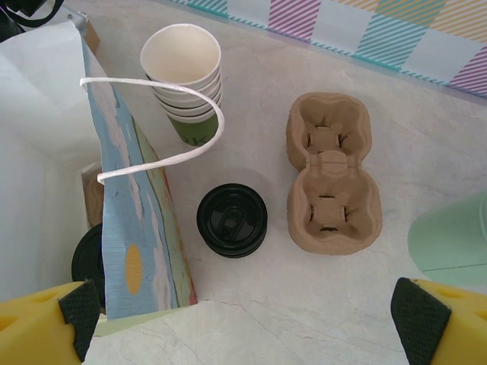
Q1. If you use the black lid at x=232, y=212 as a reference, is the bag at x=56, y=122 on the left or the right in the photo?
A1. left

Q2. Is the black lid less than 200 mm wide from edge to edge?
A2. Yes

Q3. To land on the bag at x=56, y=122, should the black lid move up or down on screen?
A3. up

